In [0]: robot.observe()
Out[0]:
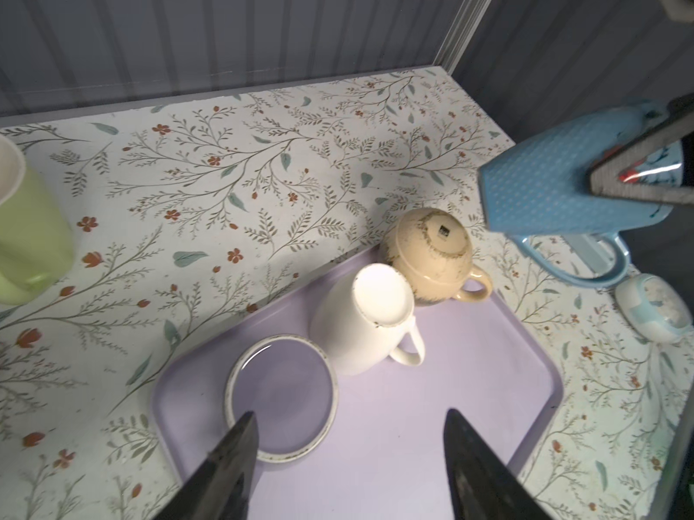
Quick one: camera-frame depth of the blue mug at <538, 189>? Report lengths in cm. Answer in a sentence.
The blue mug at <538, 189> is at a depth of 20.1 cm.
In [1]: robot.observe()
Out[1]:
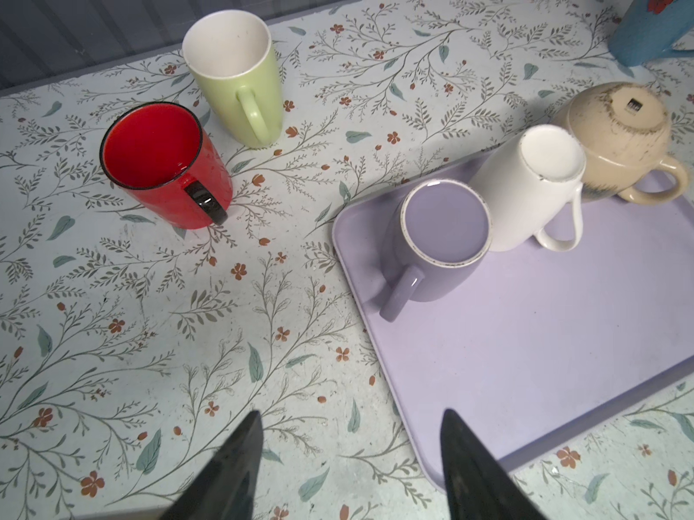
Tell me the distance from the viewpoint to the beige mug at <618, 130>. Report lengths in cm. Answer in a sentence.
The estimated depth of the beige mug at <618, 130> from the camera is 25.4 cm.
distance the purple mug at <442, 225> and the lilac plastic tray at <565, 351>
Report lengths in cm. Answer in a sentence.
The 3D distance between the purple mug at <442, 225> and the lilac plastic tray at <565, 351> comes to 18.1 cm.
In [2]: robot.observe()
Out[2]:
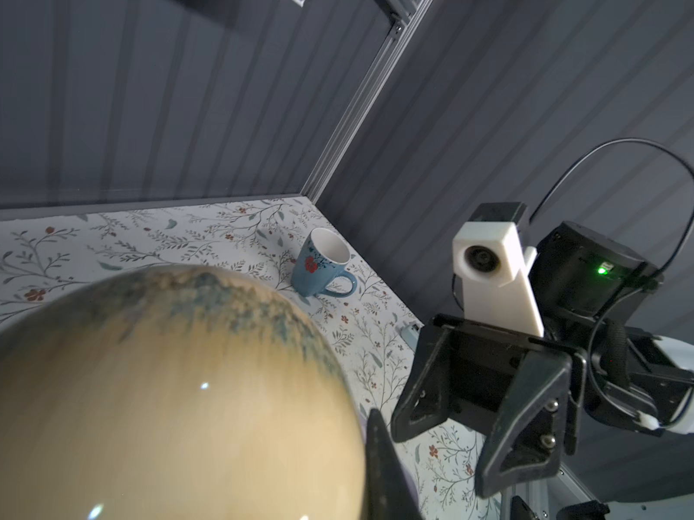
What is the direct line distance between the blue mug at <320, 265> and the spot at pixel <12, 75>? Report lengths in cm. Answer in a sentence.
The blue mug at <320, 265> and the spot at pixel <12, 75> are 39.3 cm apart.
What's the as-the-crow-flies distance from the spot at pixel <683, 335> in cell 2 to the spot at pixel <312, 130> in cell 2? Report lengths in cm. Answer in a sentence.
The real-world distance between the spot at pixel <683, 335> in cell 2 and the spot at pixel <312, 130> in cell 2 is approximately 81.0 cm.
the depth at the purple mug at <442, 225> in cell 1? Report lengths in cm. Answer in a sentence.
The purple mug at <442, 225> in cell 1 sits 22.9 cm from the camera.
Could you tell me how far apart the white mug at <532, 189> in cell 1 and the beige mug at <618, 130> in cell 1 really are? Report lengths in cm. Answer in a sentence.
The distance of the white mug at <532, 189> in cell 1 from the beige mug at <618, 130> in cell 1 is about 11.0 cm.
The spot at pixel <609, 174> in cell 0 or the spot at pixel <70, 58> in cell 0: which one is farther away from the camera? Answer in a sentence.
Checking the spot at pixel <609, 174> in cell 0 against the spot at pixel <70, 58> in cell 0, the farther from the camera turns out to be the spot at pixel <70, 58> in cell 0.
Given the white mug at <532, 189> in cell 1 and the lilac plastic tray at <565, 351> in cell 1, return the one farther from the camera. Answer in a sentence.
From the camera's viewpoint, the farther of the white mug at <532, 189> in cell 1 and the lilac plastic tray at <565, 351> in cell 1 is the lilac plastic tray.
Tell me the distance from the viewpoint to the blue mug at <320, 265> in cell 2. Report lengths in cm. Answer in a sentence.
The blue mug at <320, 265> in cell 2 is at a depth of 48.5 cm.
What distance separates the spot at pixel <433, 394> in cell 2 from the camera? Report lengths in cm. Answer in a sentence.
As far as I can tell, the spot at pixel <433, 394> in cell 2 is 20.5 cm from the camera.
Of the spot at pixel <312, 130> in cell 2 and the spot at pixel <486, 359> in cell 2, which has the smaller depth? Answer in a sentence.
Of the spot at pixel <312, 130> in cell 2 and the spot at pixel <486, 359> in cell 2, the one in front from the camera's view is the spot at pixel <486, 359> in cell 2.
